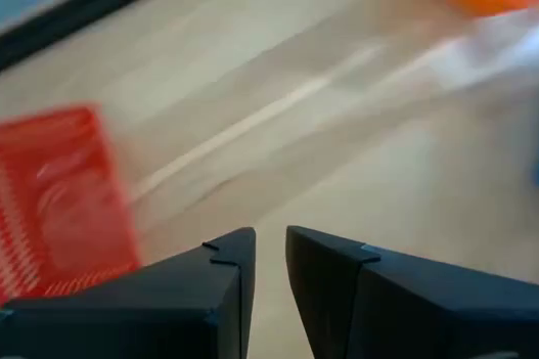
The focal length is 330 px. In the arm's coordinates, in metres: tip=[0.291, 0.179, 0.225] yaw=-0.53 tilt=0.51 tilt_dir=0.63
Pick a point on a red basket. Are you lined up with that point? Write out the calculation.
Red basket: pixel (44, 205)
Where the gripper would land: (198, 235)
Offset right in the image ~ -0.139 m
Offset up in the image ~ 0.028 m
Image right, in the arm's axes = (cos(yaw), sin(yaw)) = (cos(-0.53), sin(-0.53)) = (0.863, -0.506)
Image up, in the arm's axes = (-sin(yaw), cos(yaw)) = (0.506, 0.863)
Move = offset right * image right + offset up * image up = -0.139 * (0.863, -0.506) + 0.028 * (0.506, 0.863) = (-0.106, 0.094) m
New position = tip + move = (0.291, 0.179) + (-0.106, 0.094) = (0.185, 0.273) m
Distance to move = sqrt((-0.106)**2 + 0.094**2) = 0.142 m
Lined up (within 0.02 m)? 0.142 >= 0.02, so no
